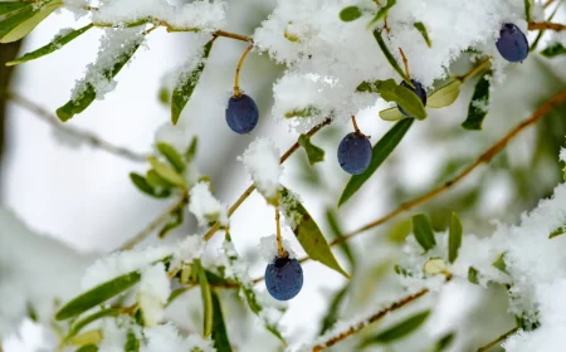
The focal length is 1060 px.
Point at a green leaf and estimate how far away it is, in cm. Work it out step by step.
Location: (308, 233)
Opposite edges: (282, 190), (346, 277)
Apparent size = √((346 − 282)² + (277 − 190)²) = 108 px
True size ≈ 4.2 cm
Distance = focal length × true size / apparent size = 1060 × 4.2 / 108 = 41.2 cm
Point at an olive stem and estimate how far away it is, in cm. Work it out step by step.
Location: (238, 71)
Opposite edges: (234, 96), (248, 45)
Apparent size = √((248 − 234)² + (96 − 45)²) = 53 px
True size ≈ 2.1 cm
Distance = focal length × true size / apparent size = 1060 × 2.1 / 53 = 42.0 cm
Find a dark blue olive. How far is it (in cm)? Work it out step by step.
Location: (283, 278)
Opposite edges: (281, 299), (287, 257)
Apparent size = √((287 − 281)² + (299 − 257)²) = 42 px
True size ≈ 1.7 cm
Distance = focal length × true size / apparent size = 1060 × 1.7 / 42 = 42.9 cm
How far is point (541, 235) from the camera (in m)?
0.434
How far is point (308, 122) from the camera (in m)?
0.417
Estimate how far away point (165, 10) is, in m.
0.403
